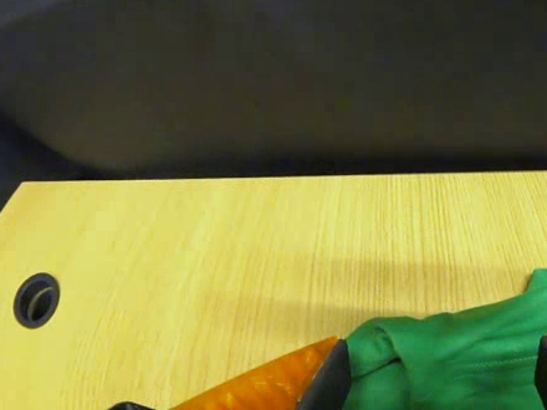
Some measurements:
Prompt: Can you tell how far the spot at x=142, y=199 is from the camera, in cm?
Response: Maybe 33.7 cm.

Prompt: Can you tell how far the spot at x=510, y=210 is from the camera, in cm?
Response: Maybe 22.8 cm.

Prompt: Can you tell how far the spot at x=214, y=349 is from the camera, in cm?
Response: Maybe 22.2 cm.

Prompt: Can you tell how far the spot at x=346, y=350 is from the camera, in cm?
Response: Maybe 14.8 cm.

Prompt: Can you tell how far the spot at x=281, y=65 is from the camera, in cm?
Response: Maybe 24.1 cm.

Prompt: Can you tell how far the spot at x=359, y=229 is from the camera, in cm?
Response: Maybe 25.4 cm.

